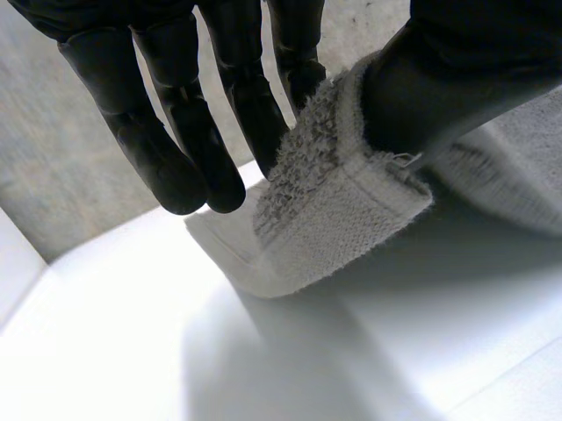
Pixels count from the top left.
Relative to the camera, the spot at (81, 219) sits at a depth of twenty-three inches.
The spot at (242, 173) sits twenty-three inches from the camera.
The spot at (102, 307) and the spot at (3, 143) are fourteen inches apart.
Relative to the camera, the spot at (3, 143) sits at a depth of twenty inches.
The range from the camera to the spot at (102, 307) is fourteen inches.
